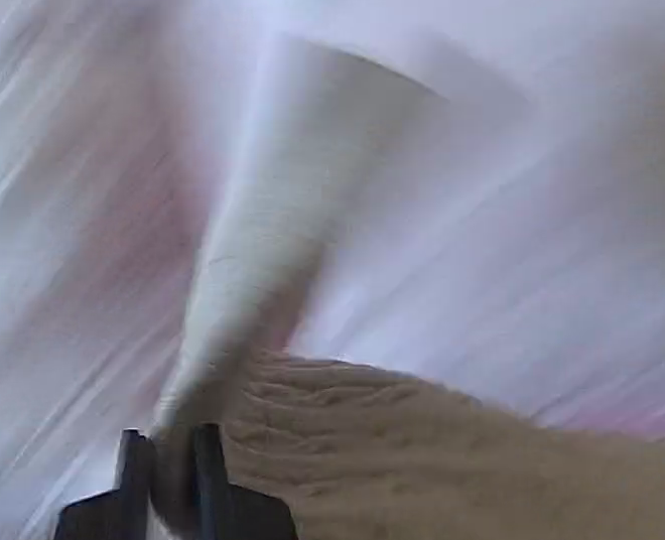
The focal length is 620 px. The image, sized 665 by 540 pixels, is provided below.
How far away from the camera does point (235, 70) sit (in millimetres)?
312

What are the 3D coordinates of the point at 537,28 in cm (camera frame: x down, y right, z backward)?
(-10.4, 9.5, -25.1)

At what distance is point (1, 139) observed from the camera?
0.33 meters

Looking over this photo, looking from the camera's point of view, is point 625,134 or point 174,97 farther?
point 174,97

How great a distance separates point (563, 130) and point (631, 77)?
0.04 m

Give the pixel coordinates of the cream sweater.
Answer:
(459, 474)

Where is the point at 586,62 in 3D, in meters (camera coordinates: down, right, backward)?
(-0.090, 0.117, -0.250)

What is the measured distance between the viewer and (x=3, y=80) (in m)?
0.32

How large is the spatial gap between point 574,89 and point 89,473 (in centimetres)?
35.7

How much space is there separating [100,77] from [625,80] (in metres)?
0.27

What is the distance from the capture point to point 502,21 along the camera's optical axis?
0.837ft

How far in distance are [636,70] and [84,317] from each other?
12.96 inches

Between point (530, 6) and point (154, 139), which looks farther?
point (154, 139)

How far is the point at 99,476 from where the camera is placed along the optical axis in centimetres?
36.5

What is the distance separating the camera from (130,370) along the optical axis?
14.00 inches

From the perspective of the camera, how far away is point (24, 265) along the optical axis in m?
0.34

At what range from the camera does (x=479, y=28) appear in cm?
25.9
